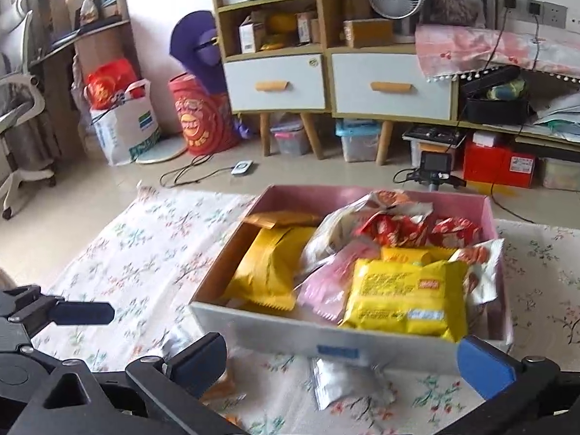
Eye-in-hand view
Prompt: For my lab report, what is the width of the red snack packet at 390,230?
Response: The red snack packet at 390,230: about 28 millimeters.

